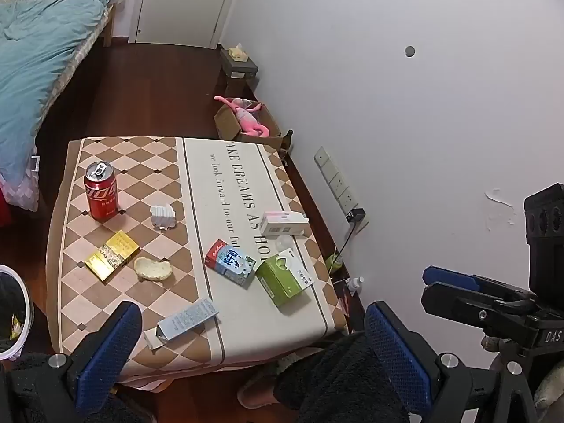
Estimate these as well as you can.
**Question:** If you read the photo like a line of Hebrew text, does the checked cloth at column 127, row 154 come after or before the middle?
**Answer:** after

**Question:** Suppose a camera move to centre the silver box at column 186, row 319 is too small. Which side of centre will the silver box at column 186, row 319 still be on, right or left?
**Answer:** left

